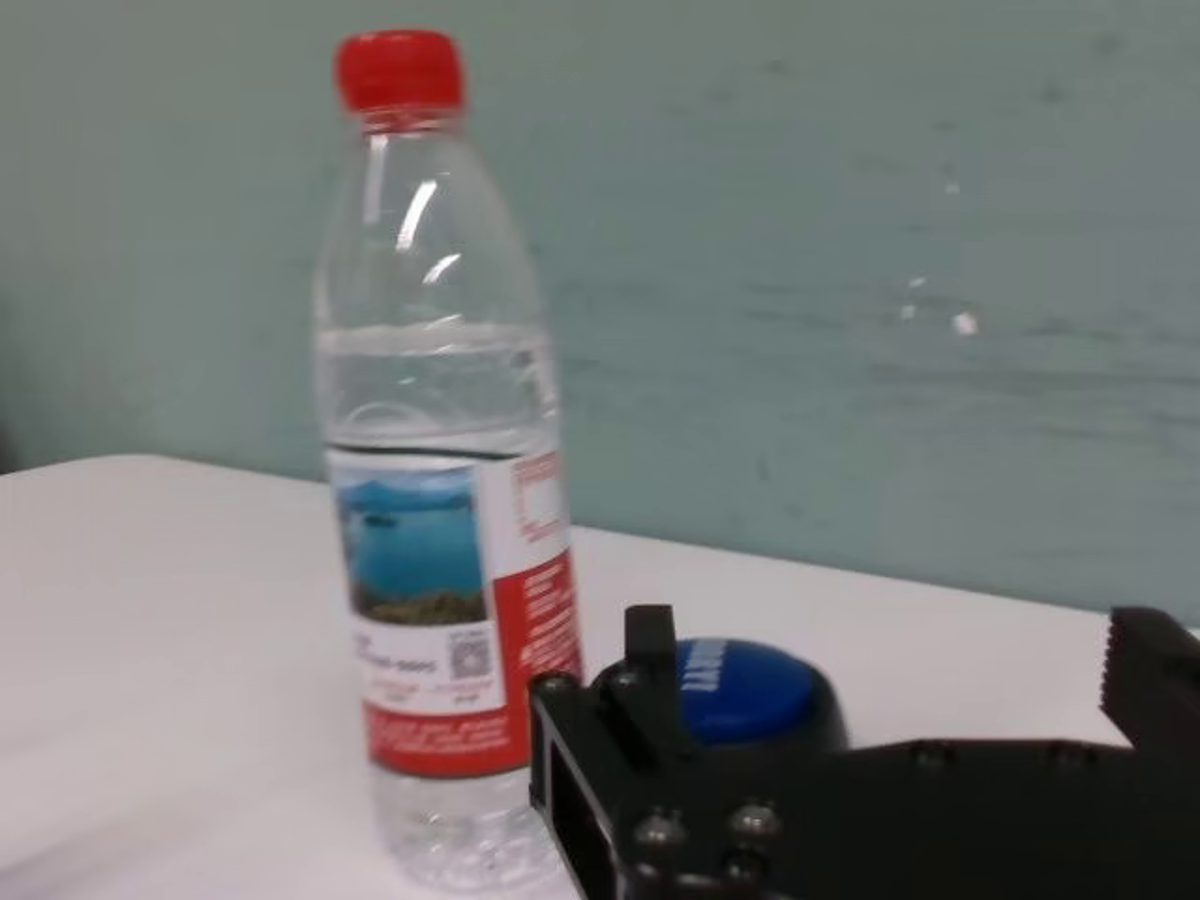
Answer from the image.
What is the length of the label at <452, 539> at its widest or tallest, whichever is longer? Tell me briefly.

It comes to about 8.5 centimetres.

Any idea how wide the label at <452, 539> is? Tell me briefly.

I'd estimate 5.9 centimetres.

